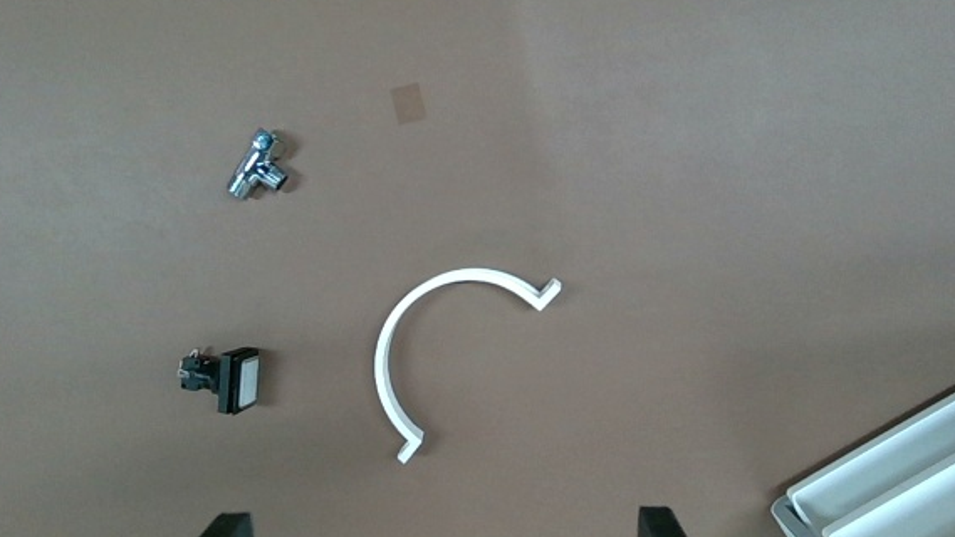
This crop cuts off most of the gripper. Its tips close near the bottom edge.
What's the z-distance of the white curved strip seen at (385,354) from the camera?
Looks like 539 millimeters.
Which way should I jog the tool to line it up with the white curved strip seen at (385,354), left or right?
I'm going with left.
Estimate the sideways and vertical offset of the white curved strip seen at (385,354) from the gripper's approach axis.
It's 77 millimeters left and 34 millimeters down in the gripper's frame.
